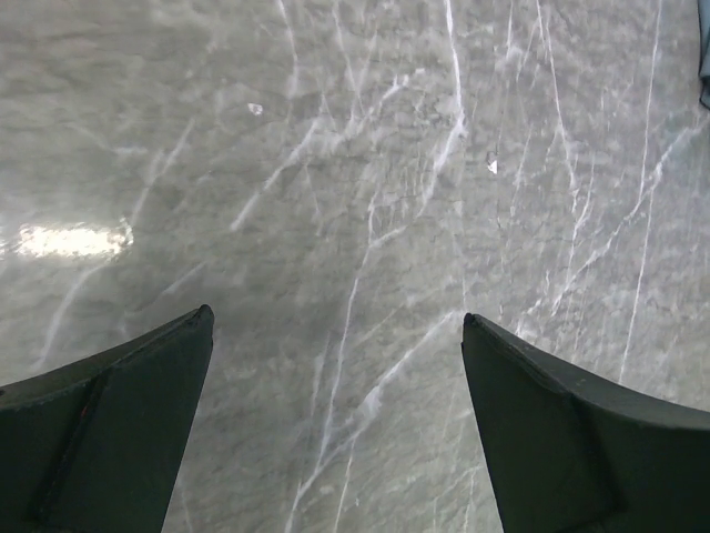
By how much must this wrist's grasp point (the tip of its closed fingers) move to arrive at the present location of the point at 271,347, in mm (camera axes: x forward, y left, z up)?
(84, 38, -24)

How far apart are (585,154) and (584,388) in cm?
34.8

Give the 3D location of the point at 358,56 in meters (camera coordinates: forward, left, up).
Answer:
(0.263, -0.003, 0.130)

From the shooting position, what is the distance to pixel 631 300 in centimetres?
40.2

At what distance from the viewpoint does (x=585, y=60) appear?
0.375 metres

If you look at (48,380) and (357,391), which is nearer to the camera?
(48,380)

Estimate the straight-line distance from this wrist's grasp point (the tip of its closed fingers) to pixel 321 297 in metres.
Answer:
0.099

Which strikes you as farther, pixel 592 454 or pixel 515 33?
pixel 515 33

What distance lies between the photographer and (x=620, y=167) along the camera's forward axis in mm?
397

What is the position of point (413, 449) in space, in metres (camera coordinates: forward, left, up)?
(0.277, -0.038, -0.115)

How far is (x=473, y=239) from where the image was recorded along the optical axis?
0.306 meters

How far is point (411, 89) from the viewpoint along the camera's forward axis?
28.1 centimetres

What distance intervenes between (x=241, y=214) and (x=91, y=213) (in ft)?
0.223

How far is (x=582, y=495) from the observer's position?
0.235 feet

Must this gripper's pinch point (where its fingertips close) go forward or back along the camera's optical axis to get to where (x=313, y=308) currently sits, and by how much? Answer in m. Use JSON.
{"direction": "forward", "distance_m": 0.096}

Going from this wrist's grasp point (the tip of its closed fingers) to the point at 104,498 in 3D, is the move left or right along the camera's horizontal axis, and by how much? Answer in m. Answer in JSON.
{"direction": "left", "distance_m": 0.044}

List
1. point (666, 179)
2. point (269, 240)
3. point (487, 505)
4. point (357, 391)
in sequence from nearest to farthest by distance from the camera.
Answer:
point (269, 240) < point (357, 391) < point (487, 505) < point (666, 179)

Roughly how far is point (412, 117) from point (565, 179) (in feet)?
0.520

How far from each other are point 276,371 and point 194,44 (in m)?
0.173

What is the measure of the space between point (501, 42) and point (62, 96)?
0.955 feet

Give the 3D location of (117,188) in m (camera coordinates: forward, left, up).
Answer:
(0.198, 0.109, 0.037)

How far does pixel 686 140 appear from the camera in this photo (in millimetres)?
458

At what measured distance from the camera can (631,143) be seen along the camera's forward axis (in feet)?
1.336

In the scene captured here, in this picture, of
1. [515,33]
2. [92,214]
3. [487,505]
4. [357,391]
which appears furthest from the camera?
[515,33]

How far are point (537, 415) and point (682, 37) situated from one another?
55.9 centimetres

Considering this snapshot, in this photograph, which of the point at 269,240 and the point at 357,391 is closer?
the point at 269,240

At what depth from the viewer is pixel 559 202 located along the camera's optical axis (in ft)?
1.158
